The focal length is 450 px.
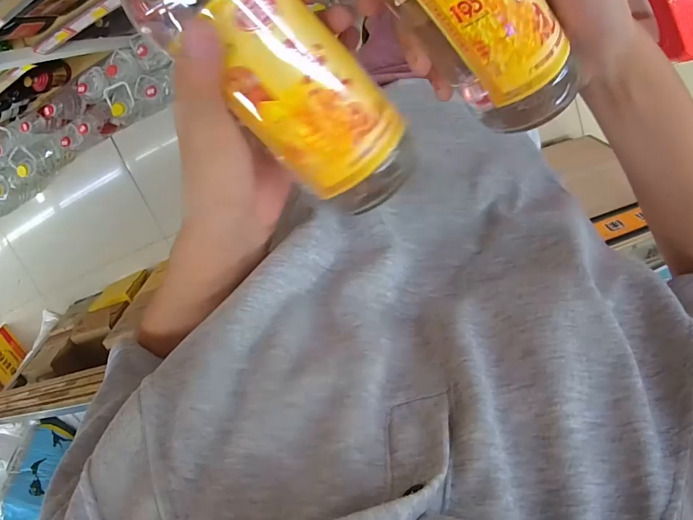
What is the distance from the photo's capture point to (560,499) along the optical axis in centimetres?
14.0

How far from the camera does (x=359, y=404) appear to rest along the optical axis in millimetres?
187

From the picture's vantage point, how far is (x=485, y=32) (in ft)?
0.526

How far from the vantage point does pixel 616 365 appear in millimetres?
169

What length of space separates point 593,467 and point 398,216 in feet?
0.639

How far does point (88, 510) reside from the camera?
0.543 feet

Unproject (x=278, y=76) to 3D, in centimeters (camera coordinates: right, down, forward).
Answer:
(-2.8, -7.8, 17.7)

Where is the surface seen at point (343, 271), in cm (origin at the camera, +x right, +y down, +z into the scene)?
(-0.1, 0.7, 26.1)

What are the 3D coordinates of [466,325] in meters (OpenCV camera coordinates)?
(0.059, 0.032, 0.212)

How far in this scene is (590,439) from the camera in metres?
0.153

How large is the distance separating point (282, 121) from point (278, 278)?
95 millimetres

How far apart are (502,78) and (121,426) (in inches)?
9.87

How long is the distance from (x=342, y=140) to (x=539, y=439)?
156 mm

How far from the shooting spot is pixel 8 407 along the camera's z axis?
43.39 inches

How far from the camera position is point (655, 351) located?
0.178 m

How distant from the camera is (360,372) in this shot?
0.656ft
